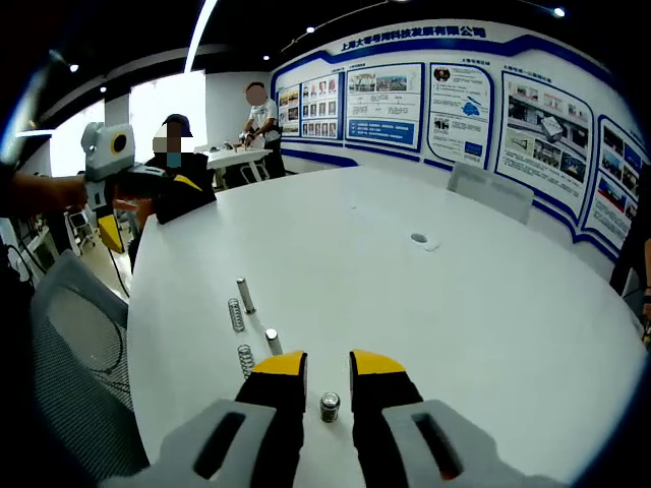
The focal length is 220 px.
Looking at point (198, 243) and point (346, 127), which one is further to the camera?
point (346, 127)

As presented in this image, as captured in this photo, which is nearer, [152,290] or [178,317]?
[178,317]

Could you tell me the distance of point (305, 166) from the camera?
149.68 inches

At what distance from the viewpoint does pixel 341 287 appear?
0.325m

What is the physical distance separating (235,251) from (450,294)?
40.3 cm

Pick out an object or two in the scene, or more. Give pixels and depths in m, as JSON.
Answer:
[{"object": "sprung pin", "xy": [328, 408], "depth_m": 0.129}]

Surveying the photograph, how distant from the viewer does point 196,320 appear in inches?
9.90

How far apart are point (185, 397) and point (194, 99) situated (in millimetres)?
4983

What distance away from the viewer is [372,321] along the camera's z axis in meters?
0.269

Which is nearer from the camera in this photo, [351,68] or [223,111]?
[351,68]

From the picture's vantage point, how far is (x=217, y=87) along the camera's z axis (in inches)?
119.97

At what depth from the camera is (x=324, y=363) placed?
0.216 meters

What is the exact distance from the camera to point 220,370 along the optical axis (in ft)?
0.639

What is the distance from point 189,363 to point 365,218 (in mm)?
494

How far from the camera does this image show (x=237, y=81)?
3.224 m

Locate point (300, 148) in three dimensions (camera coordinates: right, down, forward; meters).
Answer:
(-0.545, -1.951, 3.729)

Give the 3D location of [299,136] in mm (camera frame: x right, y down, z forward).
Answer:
(-559, -2162, 3606)

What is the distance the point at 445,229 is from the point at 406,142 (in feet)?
6.619
